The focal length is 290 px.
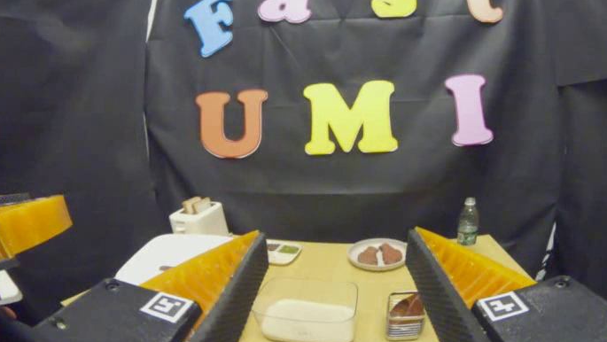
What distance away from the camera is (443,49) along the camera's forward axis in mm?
936

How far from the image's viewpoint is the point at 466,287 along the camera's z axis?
8.7 cm

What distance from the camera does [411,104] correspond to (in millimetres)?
1005

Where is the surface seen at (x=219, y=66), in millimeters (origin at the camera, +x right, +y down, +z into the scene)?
(-369, -489, 1100)

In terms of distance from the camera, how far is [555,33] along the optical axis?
2.345 ft

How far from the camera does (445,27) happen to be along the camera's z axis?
0.918 m

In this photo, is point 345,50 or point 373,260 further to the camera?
point 345,50

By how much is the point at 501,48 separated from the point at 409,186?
752mm

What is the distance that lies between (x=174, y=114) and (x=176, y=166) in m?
0.243

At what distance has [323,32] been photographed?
103.2 centimetres

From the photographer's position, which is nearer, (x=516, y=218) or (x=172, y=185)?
(x=516, y=218)

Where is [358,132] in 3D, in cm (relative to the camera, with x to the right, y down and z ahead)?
(20.9, -16.5, 106.6)

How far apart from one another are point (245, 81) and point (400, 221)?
0.891m

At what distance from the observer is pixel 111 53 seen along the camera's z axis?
92.6 cm

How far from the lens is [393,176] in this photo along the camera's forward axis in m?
1.042

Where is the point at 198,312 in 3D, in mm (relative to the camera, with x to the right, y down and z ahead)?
(-35, 53, 78)

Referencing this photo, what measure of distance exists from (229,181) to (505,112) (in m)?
1.160

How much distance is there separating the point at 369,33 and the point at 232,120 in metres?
0.693

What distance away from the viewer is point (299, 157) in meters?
1.110

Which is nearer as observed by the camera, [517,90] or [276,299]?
[276,299]

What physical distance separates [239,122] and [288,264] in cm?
64.6
